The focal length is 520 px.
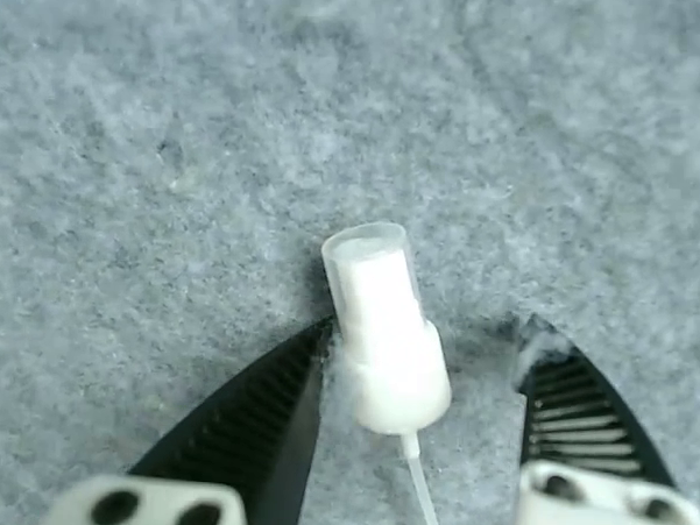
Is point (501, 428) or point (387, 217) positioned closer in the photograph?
point (387, 217)

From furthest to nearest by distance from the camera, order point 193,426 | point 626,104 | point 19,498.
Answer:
point 19,498
point 626,104
point 193,426

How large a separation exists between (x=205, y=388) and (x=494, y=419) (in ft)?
0.25

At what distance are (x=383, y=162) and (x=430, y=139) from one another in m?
0.01

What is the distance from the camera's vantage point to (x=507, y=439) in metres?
0.14

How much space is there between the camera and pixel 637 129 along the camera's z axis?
0.378 ft

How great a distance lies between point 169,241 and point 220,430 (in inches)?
1.74

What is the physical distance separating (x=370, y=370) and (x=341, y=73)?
0.06 meters

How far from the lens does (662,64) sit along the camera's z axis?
4.34 inches

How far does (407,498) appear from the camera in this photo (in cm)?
15.1

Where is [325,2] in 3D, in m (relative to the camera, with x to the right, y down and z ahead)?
(-0.005, -0.049, 0.100)

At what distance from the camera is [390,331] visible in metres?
0.11

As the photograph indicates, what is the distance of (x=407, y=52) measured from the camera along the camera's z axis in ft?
0.34

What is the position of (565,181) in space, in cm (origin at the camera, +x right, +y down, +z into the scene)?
(4.8, -1.8, 11.8)

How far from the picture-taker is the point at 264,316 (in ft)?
0.41

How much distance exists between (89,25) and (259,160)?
0.04m

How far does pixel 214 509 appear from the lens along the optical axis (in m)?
0.07

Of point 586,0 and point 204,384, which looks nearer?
point 586,0

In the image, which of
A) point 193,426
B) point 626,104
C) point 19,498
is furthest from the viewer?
point 19,498

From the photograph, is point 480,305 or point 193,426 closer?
point 193,426

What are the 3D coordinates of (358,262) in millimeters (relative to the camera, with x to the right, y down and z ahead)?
(2, 0, 105)

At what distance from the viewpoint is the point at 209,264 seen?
0.12 m

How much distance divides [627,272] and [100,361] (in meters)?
0.13
